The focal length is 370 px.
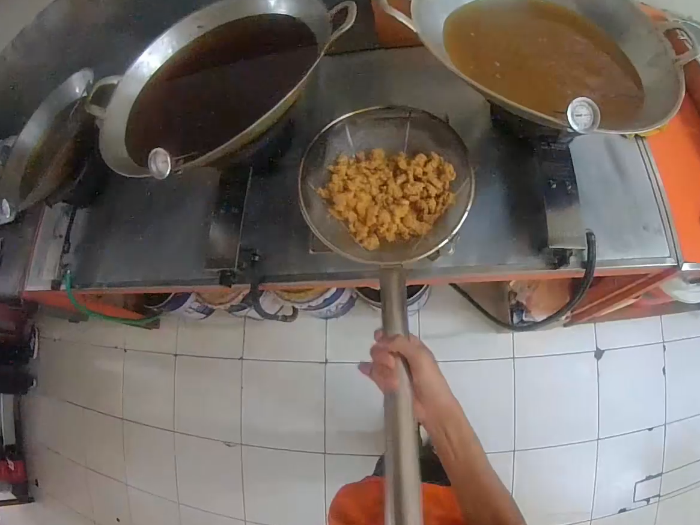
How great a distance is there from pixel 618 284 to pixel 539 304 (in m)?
0.37

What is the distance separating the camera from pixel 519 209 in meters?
0.70

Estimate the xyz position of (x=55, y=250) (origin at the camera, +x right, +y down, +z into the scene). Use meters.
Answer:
(-0.893, -0.046, 0.853)

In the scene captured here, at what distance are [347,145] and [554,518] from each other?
1.62m

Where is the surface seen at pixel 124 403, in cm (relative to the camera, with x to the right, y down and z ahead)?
(-123.2, 74.7, 162.1)

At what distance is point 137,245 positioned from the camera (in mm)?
887

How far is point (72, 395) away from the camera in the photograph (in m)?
1.67

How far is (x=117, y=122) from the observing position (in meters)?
0.70

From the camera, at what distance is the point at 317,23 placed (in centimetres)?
62.1

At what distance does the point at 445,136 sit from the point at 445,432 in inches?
18.69

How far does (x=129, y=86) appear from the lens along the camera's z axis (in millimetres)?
706

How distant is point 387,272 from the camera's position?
0.54m

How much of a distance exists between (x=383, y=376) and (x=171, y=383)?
1608 millimetres

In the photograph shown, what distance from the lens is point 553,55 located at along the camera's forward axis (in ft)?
1.85

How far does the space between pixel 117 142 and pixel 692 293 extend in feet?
5.57

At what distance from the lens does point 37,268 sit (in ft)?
3.05

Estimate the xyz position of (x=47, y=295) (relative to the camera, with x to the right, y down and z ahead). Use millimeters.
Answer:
(-1859, 180, 1688)

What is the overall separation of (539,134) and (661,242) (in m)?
0.38
